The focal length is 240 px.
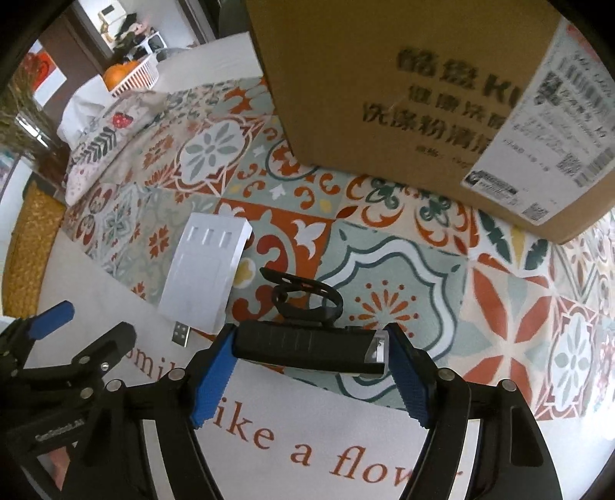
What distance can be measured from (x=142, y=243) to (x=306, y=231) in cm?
15.6

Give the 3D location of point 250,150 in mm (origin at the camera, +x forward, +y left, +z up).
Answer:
(186, 53, 99)

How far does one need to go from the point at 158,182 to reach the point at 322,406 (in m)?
0.249

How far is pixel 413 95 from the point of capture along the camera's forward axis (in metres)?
0.080

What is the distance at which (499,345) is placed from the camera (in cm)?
10.9

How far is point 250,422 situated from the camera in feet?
0.400

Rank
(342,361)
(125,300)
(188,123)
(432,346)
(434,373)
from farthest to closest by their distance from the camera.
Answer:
(188,123) → (125,300) → (432,346) → (342,361) → (434,373)

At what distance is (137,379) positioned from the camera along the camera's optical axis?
141 mm

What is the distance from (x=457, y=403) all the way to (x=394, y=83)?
0.128 m

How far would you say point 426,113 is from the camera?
8.6 centimetres

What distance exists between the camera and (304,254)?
148 millimetres

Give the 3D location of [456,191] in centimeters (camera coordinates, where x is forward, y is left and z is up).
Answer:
(12.7, -9.5, 4.8)

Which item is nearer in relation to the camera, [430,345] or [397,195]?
[430,345]

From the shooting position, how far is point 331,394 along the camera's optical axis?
4.77 inches

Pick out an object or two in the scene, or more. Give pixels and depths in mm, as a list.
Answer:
- black bike light [308,348]: 102 mm
- black strap mount [304,298]: 140 mm
- white USB hub [208,269]: 138 mm
- patterned tablecloth [384,254]: 140 mm
- cardboard box [423,96]: 78 mm

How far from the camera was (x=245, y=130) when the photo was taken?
197 mm

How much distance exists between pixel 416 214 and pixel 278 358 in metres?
0.122
